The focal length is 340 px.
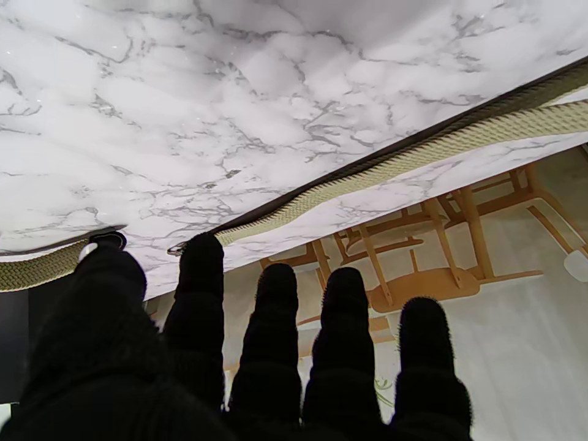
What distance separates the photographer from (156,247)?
38.9 cm

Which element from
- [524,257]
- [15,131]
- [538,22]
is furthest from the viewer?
[524,257]

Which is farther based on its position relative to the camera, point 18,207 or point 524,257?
point 524,257

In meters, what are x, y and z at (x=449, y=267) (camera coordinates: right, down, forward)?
(0.269, 0.083, 0.610)

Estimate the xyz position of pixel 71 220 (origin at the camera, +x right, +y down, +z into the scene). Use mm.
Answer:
(-193, 0, 273)

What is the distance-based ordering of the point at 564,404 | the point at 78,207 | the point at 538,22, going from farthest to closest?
the point at 564,404 > the point at 78,207 > the point at 538,22

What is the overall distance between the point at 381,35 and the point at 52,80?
154 mm

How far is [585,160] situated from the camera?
60.1 centimetres

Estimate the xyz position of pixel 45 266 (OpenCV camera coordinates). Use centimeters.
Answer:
(-25.7, 4.8, 32.0)

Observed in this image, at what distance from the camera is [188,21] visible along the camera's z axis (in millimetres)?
135

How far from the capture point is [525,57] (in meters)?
0.22

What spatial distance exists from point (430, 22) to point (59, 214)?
0.28m

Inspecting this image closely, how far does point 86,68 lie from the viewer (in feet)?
0.46

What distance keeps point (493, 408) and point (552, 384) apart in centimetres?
8.8

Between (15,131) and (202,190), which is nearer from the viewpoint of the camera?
(15,131)

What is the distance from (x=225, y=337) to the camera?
718 millimetres

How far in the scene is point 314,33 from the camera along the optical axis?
0.16 metres

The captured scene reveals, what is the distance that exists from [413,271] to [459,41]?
49.4 centimetres

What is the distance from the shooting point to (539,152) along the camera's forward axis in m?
0.38

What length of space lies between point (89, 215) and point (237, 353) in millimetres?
512

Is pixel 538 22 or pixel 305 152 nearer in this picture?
pixel 538 22

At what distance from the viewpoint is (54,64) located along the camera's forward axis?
5.29 inches

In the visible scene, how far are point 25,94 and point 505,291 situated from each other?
2.153 feet
